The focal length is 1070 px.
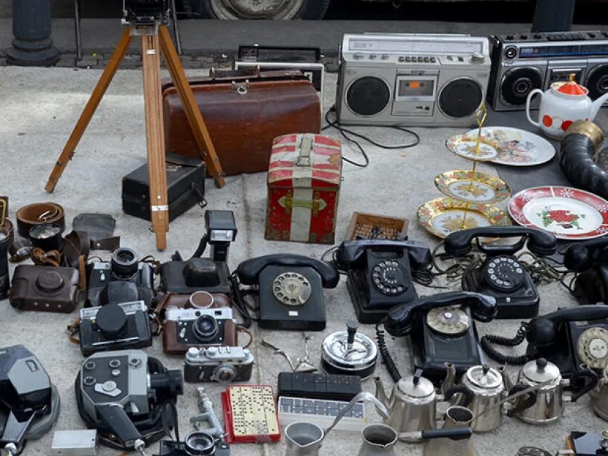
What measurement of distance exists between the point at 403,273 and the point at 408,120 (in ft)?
6.37

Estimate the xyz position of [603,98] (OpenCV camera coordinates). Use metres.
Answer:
(1.74, -0.76, 6.53)

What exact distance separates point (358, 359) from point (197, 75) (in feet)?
10.6

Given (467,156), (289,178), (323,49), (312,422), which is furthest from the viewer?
(323,49)

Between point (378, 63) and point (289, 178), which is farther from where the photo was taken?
point (378, 63)

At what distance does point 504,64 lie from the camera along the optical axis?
6.70 meters

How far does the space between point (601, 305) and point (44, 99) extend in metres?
3.68

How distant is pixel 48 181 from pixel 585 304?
109 inches

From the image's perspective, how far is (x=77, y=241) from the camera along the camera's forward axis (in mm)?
4932

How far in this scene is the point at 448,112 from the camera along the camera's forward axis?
6.56 m

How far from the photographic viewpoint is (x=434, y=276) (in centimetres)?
517

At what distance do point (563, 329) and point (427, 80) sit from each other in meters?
2.36

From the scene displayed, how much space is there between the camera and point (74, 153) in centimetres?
602

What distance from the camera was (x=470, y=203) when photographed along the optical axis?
5661mm

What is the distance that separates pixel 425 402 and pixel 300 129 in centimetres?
222

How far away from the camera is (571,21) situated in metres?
7.28

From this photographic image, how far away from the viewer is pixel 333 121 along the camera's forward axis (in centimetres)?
663

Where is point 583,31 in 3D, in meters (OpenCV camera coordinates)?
(1.74, -1.24, 6.99)

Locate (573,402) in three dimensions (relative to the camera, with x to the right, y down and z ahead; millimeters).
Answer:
(1065, 695, 4430)

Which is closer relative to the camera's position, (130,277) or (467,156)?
(130,277)

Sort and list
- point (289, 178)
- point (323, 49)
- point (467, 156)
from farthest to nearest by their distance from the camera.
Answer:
point (323, 49) → point (467, 156) → point (289, 178)

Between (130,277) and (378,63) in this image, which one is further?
(378,63)

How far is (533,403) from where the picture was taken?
425cm
